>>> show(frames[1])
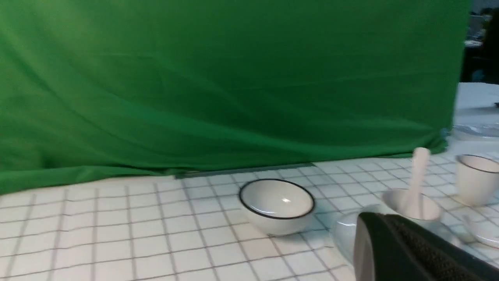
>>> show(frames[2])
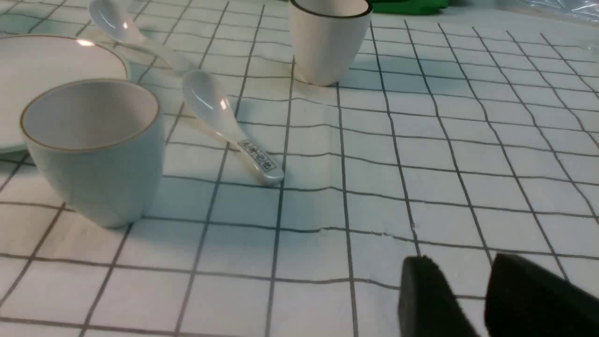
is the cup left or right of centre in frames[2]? Left
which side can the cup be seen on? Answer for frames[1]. Right
